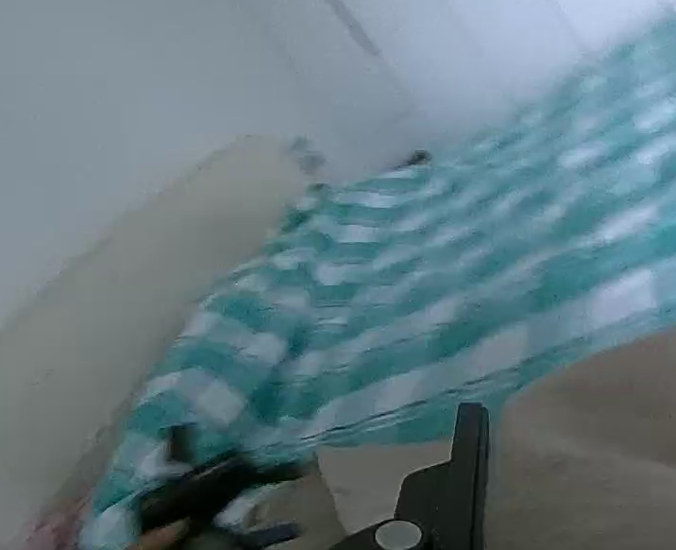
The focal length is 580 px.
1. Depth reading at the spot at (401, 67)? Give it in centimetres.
250 cm
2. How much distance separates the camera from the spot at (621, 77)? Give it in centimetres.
126 cm
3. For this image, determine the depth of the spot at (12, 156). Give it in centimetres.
157 cm
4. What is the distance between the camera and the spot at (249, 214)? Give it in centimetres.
191 cm
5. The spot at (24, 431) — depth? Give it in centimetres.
120 cm
